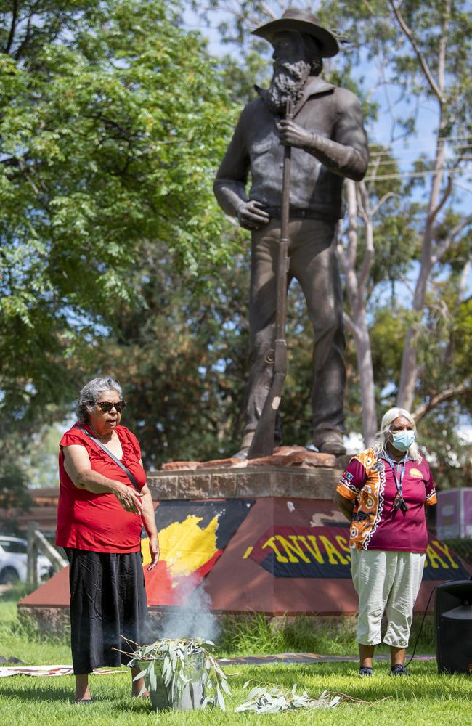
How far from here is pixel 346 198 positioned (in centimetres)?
2392

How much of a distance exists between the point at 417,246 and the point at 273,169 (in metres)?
20.7

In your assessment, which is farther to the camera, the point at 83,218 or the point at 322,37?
the point at 83,218

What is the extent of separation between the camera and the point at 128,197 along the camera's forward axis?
607 inches

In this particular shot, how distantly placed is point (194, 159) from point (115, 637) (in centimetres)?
1120

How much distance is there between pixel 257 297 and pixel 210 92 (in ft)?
31.4

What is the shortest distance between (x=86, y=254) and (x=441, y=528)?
10.0 meters

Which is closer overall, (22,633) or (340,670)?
(340,670)

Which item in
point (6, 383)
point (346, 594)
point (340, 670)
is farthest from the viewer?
point (6, 383)

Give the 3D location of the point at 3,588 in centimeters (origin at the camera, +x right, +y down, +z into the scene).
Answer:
(-357, 347, 1549)

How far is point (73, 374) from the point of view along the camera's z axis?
22.5m

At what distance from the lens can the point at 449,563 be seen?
8258 millimetres

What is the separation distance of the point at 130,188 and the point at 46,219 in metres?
1.44

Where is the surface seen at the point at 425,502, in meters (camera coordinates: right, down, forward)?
(1.09, 0.80, 5.78)

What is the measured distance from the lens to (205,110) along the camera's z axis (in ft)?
52.3

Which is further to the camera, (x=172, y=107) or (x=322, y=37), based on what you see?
(x=172, y=107)

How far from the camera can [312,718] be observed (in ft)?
13.5

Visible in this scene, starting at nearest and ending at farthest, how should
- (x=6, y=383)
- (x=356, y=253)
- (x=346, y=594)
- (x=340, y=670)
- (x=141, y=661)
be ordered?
(x=141, y=661) < (x=340, y=670) < (x=346, y=594) < (x=6, y=383) < (x=356, y=253)

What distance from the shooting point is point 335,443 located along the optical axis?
8.36 metres

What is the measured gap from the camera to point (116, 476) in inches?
194

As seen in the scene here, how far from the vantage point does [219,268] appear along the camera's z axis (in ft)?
81.0

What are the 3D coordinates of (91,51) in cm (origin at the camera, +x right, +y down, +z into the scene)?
(-243, -522, 1684)

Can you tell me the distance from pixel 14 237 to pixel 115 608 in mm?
11429
